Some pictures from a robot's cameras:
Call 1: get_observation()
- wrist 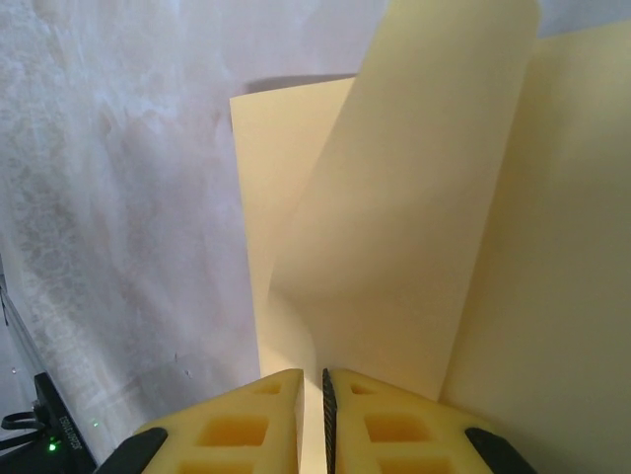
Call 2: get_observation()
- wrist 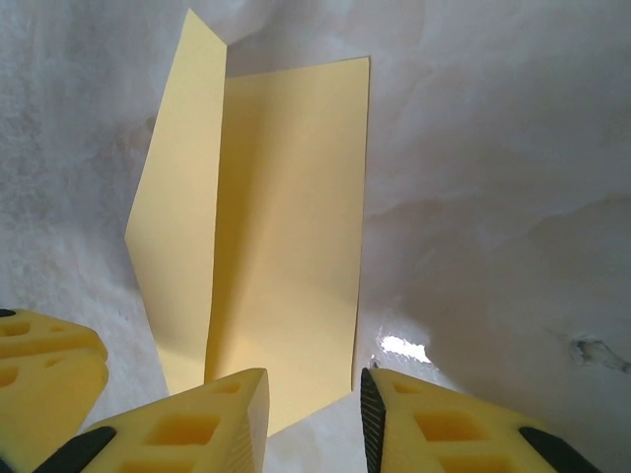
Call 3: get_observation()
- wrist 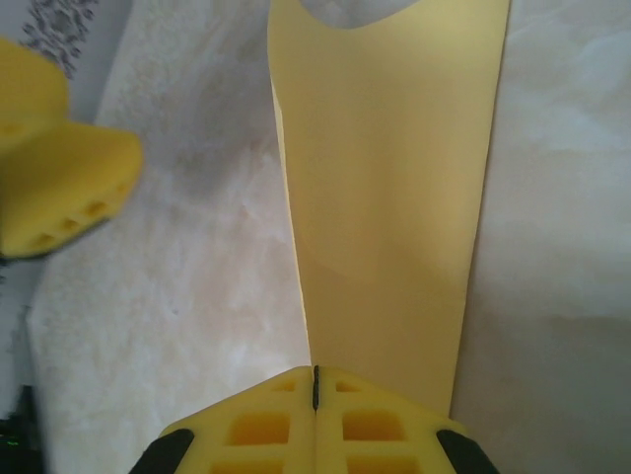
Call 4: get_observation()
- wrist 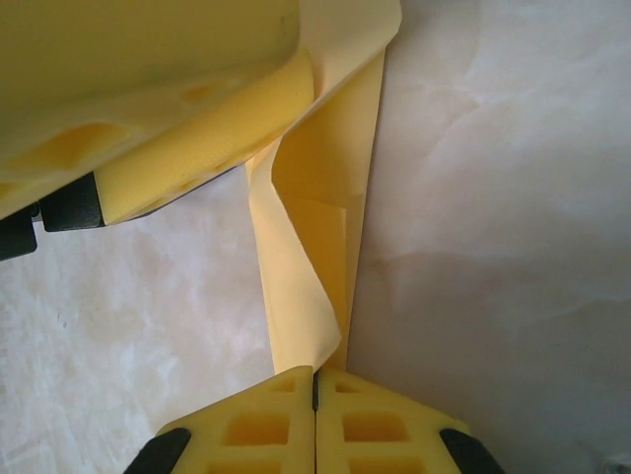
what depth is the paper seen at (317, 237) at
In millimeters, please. ~89 mm
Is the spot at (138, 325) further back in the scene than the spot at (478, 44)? yes
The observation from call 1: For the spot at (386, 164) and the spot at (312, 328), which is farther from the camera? the spot at (312, 328)
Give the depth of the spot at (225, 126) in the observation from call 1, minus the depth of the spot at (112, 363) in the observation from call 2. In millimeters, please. -156 mm
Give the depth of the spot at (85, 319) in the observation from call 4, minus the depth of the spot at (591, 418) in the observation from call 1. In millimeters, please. 129 mm
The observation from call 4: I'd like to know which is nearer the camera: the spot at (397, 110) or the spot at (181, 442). the spot at (181, 442)
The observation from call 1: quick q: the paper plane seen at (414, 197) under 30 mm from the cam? no
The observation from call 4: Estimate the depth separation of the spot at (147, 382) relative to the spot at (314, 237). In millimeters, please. ~60 mm
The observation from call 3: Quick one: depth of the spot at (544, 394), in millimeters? ~83 mm
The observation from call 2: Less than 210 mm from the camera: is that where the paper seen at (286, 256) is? yes
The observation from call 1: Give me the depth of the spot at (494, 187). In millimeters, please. ~62 mm
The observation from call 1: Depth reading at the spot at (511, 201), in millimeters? ~60 mm
